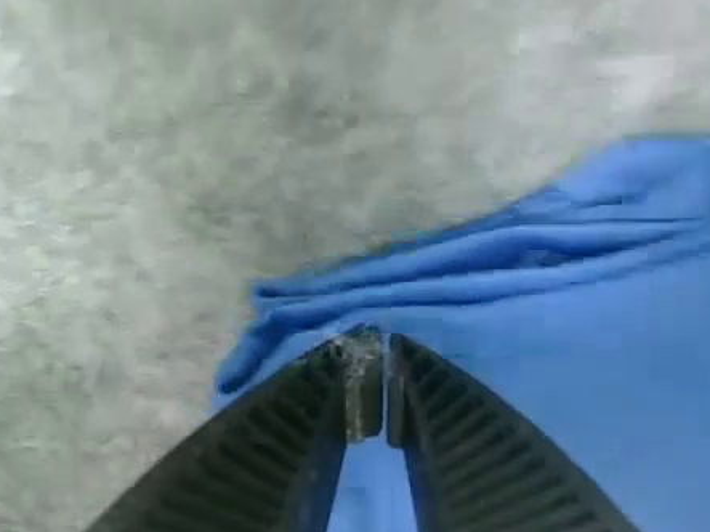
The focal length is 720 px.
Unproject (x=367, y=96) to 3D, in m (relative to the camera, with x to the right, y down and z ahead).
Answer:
(0.002, -0.033, 0.138)

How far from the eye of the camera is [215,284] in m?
0.159

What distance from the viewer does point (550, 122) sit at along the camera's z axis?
5.41 inches

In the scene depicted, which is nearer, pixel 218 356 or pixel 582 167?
pixel 582 167

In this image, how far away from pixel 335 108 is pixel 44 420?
3.99 inches

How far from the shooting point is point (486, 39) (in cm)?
13.1

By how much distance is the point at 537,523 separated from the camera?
8.7 centimetres

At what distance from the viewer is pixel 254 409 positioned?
11.0cm

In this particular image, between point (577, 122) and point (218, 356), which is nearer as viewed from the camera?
point (577, 122)

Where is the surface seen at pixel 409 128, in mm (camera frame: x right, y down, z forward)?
(11, -27, 140)

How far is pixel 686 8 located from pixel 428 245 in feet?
0.218

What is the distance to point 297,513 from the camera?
9.2 centimetres

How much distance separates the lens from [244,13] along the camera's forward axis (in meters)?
0.133

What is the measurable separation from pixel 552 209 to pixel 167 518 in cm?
8.9

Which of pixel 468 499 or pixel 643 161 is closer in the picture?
pixel 468 499

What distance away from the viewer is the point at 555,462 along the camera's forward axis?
0.317 ft
